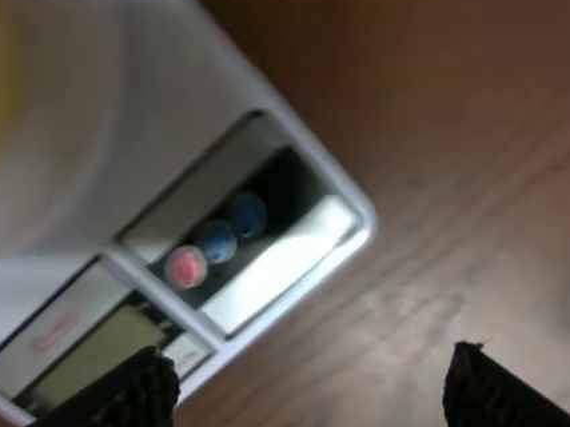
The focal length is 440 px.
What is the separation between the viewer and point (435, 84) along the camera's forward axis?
159 mm

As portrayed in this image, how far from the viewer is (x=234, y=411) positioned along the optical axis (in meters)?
0.184

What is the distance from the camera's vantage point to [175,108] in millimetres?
140

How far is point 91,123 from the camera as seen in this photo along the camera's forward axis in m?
0.131

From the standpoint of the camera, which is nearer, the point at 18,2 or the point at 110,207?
the point at 18,2

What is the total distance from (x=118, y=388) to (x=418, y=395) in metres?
0.146

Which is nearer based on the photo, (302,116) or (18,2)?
(18,2)

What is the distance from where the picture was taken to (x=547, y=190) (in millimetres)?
164

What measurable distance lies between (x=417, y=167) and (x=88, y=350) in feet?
0.456

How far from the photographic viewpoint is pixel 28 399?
16.4 centimetres

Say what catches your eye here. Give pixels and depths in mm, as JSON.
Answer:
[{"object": "white scale", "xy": [86, 208], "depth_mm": 146}]

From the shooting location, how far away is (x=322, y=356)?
179 millimetres

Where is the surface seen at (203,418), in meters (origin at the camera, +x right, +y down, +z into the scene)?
(-0.034, 0.087, 0.185)

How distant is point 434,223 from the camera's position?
0.168 meters

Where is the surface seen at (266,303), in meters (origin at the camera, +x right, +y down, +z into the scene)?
(-0.007, 0.033, 0.159)

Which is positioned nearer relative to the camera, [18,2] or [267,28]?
[18,2]

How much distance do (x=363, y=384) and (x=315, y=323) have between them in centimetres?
3.5

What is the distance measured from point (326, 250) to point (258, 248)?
0.024 metres
